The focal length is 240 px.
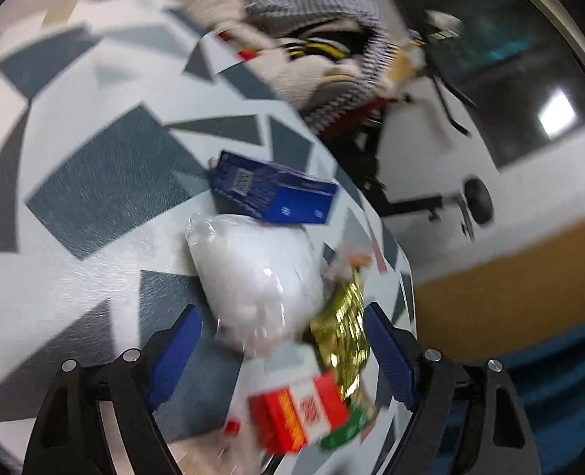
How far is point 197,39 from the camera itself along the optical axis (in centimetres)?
27.8

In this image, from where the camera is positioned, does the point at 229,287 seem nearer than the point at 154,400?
No

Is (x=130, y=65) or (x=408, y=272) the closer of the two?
(x=130, y=65)

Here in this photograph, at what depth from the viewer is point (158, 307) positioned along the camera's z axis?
14.5 centimetres

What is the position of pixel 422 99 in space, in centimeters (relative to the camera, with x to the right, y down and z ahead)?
(71.1, -74.1, 102.4)

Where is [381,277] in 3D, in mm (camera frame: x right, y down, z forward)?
(171, 75, 443)

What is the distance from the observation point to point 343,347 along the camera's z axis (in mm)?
239

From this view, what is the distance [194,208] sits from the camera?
19.6cm

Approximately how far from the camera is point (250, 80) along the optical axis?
347 mm

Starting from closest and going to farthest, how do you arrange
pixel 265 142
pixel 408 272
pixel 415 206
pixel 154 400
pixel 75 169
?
pixel 154 400 → pixel 75 169 → pixel 265 142 → pixel 408 272 → pixel 415 206

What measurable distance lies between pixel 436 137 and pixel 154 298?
1.338 meters

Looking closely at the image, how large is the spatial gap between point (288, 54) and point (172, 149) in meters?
0.517

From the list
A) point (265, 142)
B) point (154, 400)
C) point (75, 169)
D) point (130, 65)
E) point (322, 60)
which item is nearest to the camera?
point (154, 400)

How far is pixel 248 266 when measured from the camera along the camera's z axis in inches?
5.91

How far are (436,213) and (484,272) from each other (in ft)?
1.352

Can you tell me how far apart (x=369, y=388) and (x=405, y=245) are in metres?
1.025

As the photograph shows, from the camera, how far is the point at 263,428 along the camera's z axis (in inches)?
5.89

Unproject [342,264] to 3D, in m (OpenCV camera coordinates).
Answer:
(0.062, 0.033, 0.297)

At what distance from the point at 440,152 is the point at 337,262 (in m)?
1.094

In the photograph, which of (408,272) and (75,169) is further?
(408,272)

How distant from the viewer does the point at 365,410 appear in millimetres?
218

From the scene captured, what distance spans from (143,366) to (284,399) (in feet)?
0.450

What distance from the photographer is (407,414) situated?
37.0 cm
